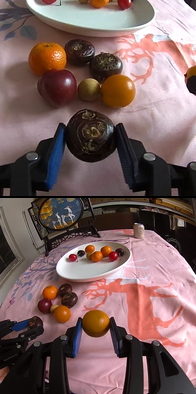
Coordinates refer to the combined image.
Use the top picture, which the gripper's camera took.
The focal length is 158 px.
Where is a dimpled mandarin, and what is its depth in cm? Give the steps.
Position in the image: (47, 58)
Endpoints: (28, 63), (65, 52)
Apparent size = √((65 - 28)² + (63 - 52)²) = 39 px
True size ≈ 4.4 cm
Distance from the camera = focal length × true size / apparent size = 158 × 4.4 / 39 = 17.8 cm
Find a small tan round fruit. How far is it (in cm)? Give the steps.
Position in the image: (88, 89)
Endpoints: (87, 101), (89, 78)
Apparent size = √((89 - 87)² + (101 - 78)²) = 23 px
True size ≈ 2.4 cm
Distance from the camera = focal length × true size / apparent size = 158 × 2.4 / 23 = 16.5 cm
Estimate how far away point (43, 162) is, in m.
0.075
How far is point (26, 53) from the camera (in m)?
0.205
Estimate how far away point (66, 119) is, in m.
0.159
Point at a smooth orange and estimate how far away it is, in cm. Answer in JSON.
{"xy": [117, 90], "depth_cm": 15.4}
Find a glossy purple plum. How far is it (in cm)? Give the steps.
Position in the image: (57, 87)
Endpoints: (38, 91), (77, 85)
Apparent size = √((77 - 38)² + (91 - 85)²) = 39 px
True size ≈ 3.9 cm
Distance from the camera = focal length × true size / apparent size = 158 × 3.9 / 39 = 15.8 cm
